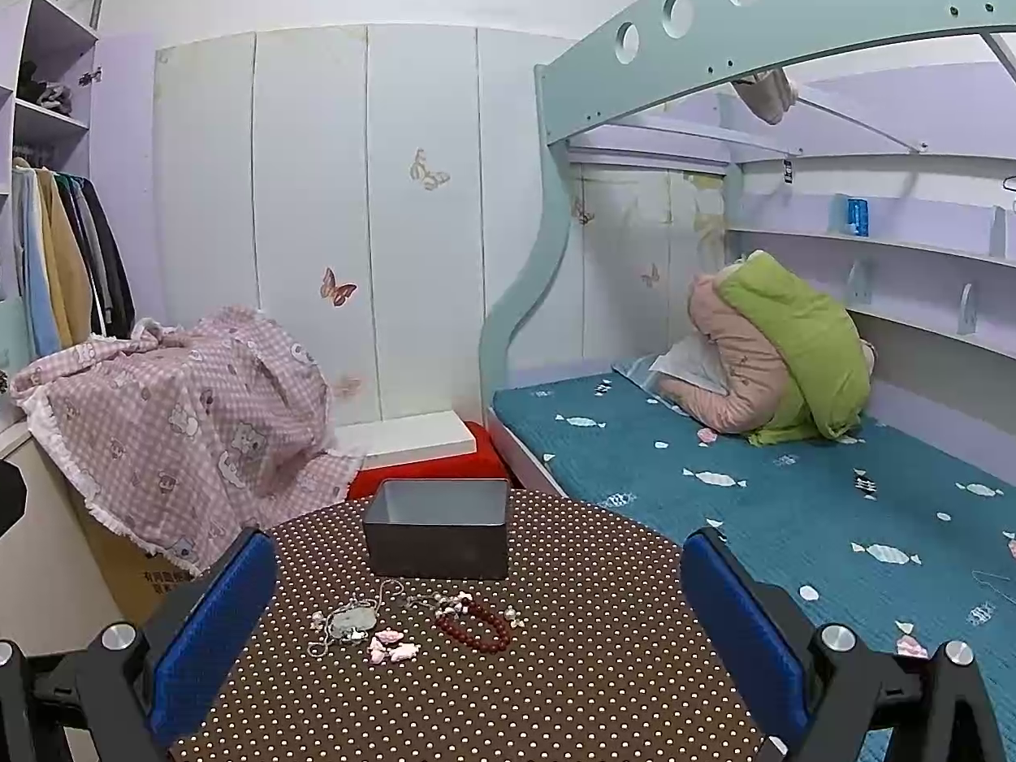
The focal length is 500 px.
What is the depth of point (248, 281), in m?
1.56
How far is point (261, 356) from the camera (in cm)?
130.6
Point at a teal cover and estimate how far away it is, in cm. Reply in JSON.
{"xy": [803, 496], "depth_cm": 102.6}
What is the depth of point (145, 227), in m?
1.34
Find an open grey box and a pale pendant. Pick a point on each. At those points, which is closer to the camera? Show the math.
Open grey box: at (438, 528), depth ≈ 46.7 cm
Pale pendant: at (352, 621), depth ≈ 41.8 cm
Comparison: 41.8 < 46.7
Closer: pale pendant
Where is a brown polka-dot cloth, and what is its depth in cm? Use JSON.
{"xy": [477, 755], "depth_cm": 28.4}
